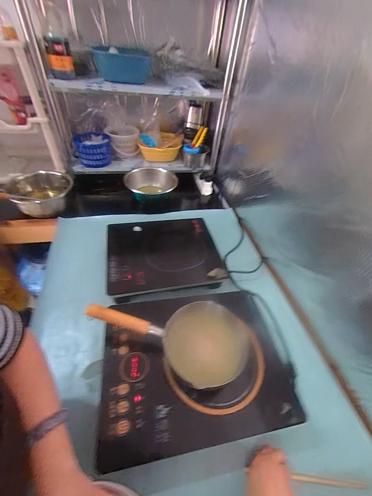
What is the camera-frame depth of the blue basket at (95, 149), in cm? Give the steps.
Edge pixels: (74, 149), (111, 149)
True size across the view: about 18.9 cm
Size in pixels = 111 - 74 = 37 px
Focal length: about 220 px
Depth = focal length * true size / size in pixels = 220 * 18.9 / 37 = 112.4 cm
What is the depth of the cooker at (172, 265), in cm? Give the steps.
Edge pixels: (107, 269), (222, 261)
True size across the view: about 41.6 cm
Size in pixels = sqrt((222 - 107)^2 + (269 - 261)^2) = 115 px
Depth = focal length * true size / size in pixels = 220 * 41.6 / 115 = 79.6 cm
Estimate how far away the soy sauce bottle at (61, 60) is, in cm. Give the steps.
Edge pixels: (54, 36), (64, 79)
True size across the view: about 16.7 cm
Size in pixels = sqrt((64 - 54)^2 + (79 - 36)^2) = 44 px
Depth = focal length * true size / size in pixels = 220 * 16.7 / 44 = 83.5 cm
